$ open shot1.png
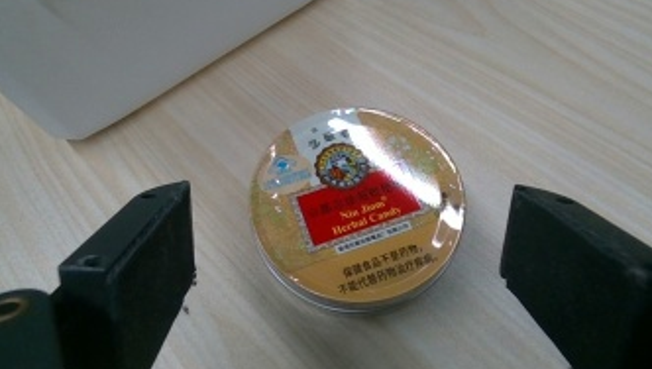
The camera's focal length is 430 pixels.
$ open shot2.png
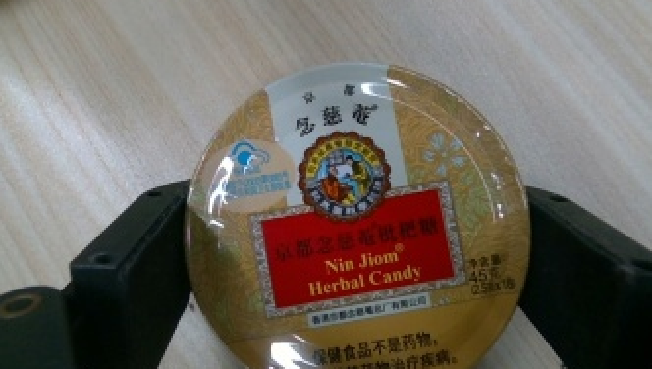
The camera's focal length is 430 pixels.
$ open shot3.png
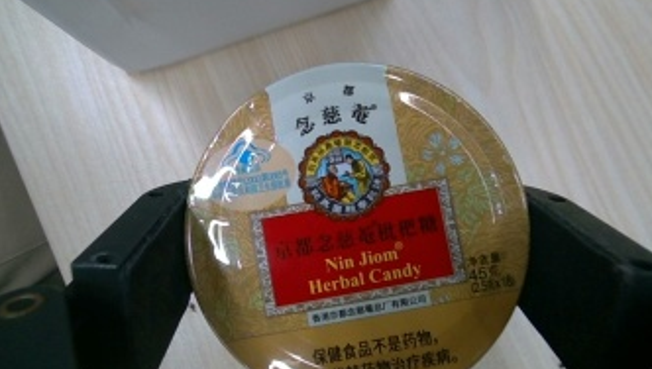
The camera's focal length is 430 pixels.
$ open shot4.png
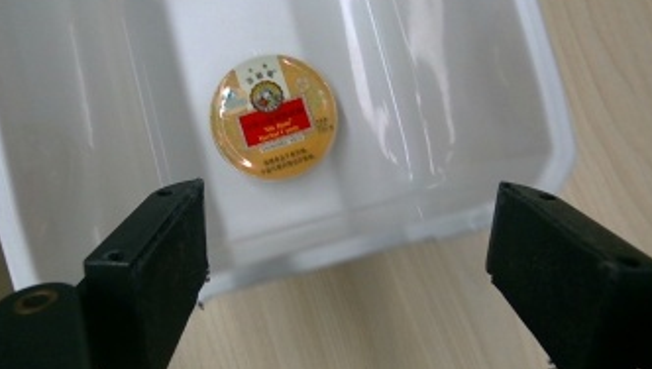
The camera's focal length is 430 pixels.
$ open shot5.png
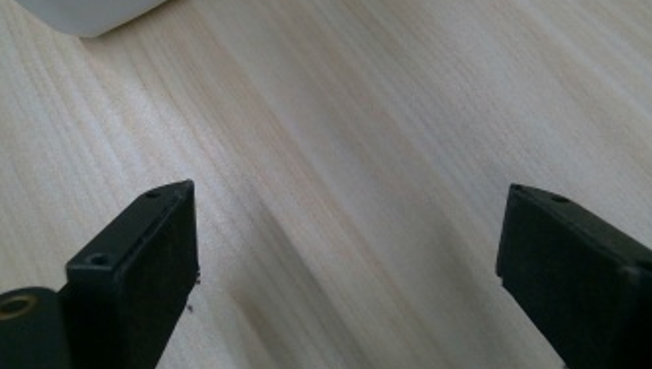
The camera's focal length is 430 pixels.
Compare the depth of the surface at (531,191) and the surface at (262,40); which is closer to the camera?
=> the surface at (531,191)
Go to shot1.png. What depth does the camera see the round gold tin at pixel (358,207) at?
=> 13.8 centimeters
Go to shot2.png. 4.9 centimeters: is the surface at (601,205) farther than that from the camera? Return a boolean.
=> true
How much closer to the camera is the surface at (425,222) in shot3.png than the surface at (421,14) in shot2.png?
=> 3.0 centimeters
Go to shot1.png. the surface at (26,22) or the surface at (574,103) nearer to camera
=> the surface at (26,22)
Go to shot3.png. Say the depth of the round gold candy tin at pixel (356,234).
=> 8.2 centimeters
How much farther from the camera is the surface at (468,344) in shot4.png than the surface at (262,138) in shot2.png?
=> 17.7 centimeters
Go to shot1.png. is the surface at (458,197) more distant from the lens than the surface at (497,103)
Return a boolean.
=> false
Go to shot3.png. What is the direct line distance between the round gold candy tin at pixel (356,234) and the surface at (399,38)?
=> 17.4 centimeters
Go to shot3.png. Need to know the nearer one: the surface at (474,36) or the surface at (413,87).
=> the surface at (413,87)
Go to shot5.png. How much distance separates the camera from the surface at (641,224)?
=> 12.2 centimeters
